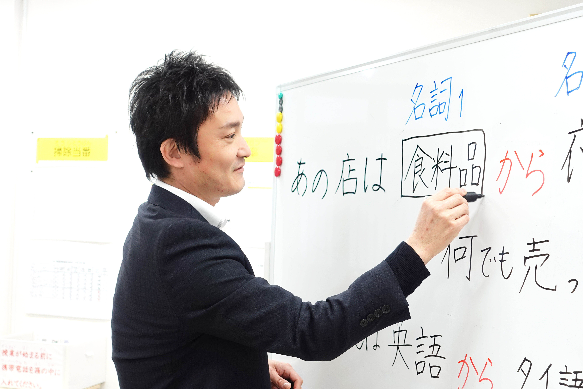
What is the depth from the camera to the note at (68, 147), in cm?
338.0
